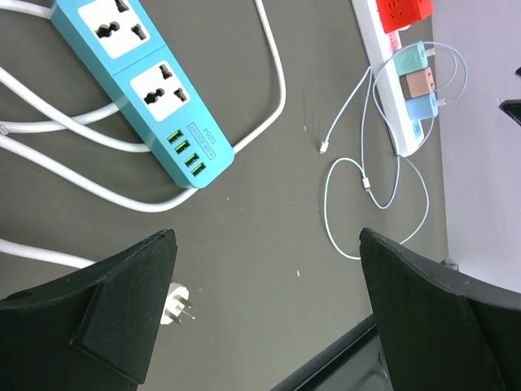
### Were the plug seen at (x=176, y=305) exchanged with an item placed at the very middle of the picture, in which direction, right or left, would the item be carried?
Left

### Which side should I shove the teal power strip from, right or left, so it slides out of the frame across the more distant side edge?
Left

